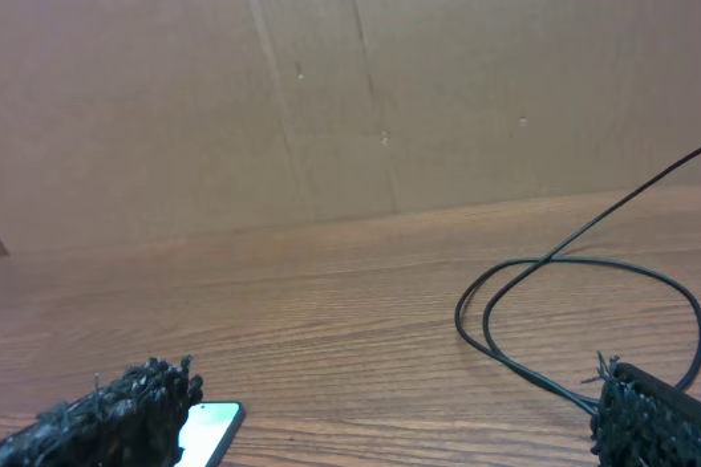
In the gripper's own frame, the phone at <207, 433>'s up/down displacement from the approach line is 0.21 meters down.
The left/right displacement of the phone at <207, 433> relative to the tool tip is 0.15 meters to the left.
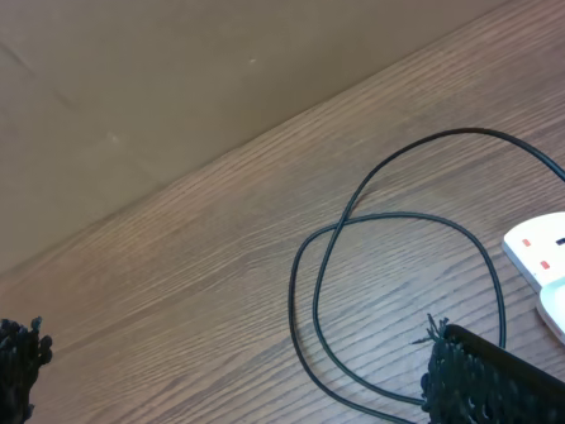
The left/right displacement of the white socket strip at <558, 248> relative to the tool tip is 0.26 meters to the right.
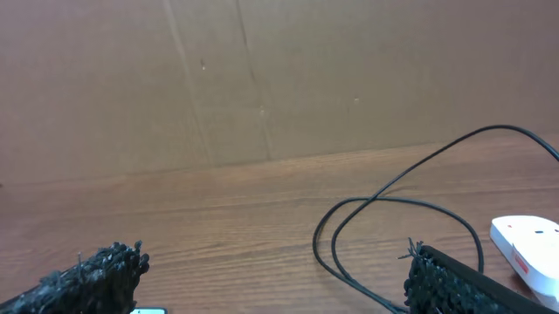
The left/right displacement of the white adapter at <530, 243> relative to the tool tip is 0.23 meters to the right.
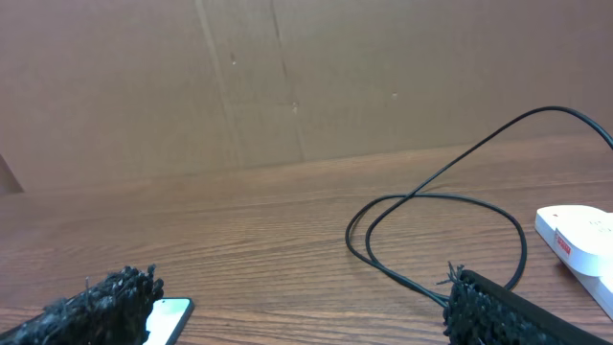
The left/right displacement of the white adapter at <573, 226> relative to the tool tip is 0.23 meters to the right.
